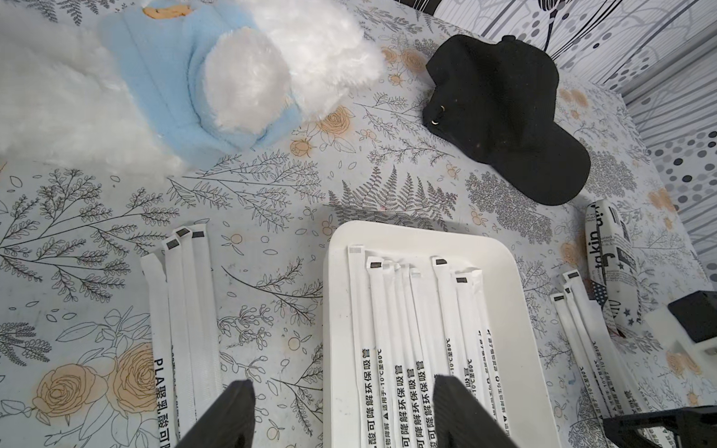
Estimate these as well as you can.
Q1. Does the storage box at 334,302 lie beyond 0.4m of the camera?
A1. No.

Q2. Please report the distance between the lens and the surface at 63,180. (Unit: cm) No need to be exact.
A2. Approximately 20cm.

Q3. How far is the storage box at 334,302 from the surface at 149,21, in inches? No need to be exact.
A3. Approximately 9in.

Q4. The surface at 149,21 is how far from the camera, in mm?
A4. Approximately 178mm.

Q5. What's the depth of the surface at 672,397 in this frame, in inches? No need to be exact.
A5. Approximately 15in.

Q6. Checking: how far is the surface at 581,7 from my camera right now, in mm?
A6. Approximately 505mm.

